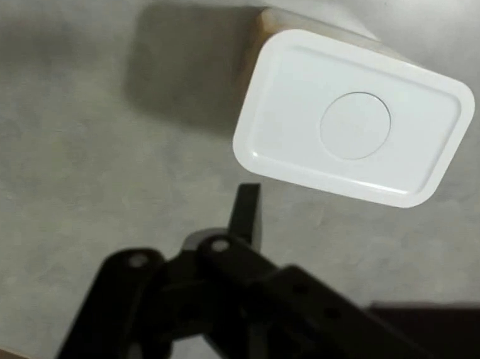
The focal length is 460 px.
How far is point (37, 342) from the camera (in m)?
0.558
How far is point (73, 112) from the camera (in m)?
0.447
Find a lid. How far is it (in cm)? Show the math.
Location: (355, 125)
Edge pixels: (332, 192), (375, 52)
Span in pixels = √((375 − 332)² + (192 − 52)²) = 146 px
Physical span ≈ 10.6 cm
Depth = focal length × physical span ÷ span in pixels = 460 × 10.6 ÷ 146 = 33.4 cm
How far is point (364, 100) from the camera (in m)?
0.312
